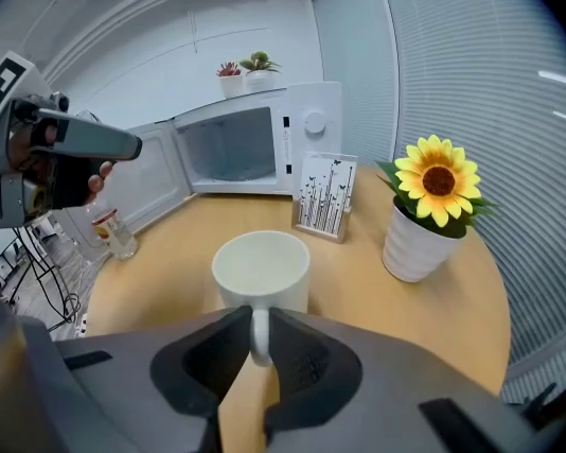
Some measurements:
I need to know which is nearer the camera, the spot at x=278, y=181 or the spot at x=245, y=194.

spot at x=278, y=181

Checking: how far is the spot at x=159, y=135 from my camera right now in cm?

31.1

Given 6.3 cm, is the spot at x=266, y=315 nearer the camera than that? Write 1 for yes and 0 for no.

0

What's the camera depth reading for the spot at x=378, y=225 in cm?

31.1

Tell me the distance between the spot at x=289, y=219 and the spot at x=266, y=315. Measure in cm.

25.3

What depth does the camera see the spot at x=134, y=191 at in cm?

29.2

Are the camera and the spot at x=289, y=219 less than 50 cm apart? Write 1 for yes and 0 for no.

1

